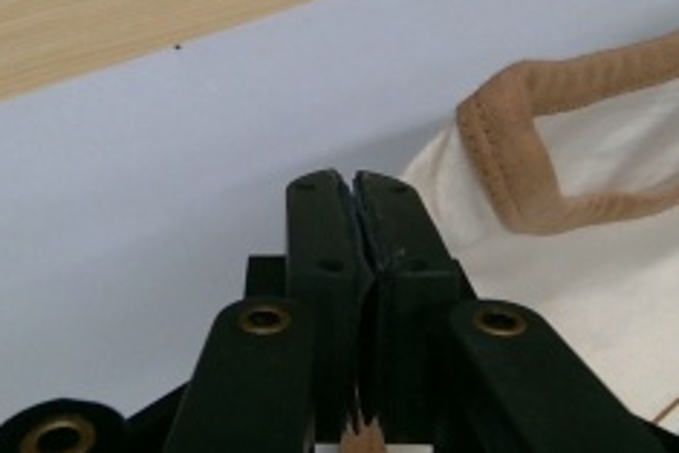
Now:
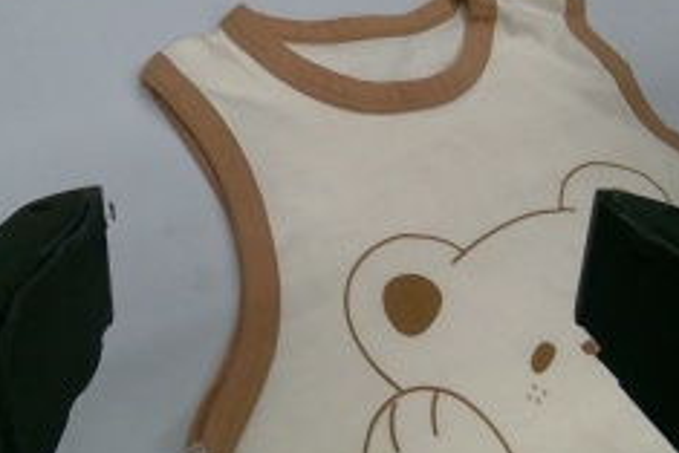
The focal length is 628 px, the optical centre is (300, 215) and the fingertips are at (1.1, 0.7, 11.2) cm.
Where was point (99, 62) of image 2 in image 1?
[160, 189]
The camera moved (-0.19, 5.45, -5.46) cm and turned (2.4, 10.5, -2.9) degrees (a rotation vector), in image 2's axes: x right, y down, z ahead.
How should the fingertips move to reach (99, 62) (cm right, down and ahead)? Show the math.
In image 1: (160, 189)
Lens distortion: small
Without the rotation = (160, 189) rotated by (-2.4, -10.5, 2.9) degrees = (34, 204)
Shift in y = 204 − 62 = 142 px
Pixels from centre = 204 − 215 = -11 px
Depth = (focal length × move down − pixels from centre × move ahead) ÷ shift = (628 × 5.45 − (-11) × (-5.46)) ÷ 142 = (3422.6 − 60.06) ÷ 142 = 3362.54 ÷ 142 = 23.7 cm
Right of the camera = (x − centre x) × depth ÷ focal length = (99 − 300) × 23.7 ÷ 628 = -7.6 cm
Down from the camera = (y − centre y) × depth ÷ focal length = (62 − 215) × 23.7 ÷ 628 = -5.8 cm
Offset = (right, down, depth) − fingertips = (-7.6, -5.8, 23.7) − (1.1, 0.7, 11.2) = (-8.7, -6.5, 12.5) cm
Would closing now pinch that exact spot? no
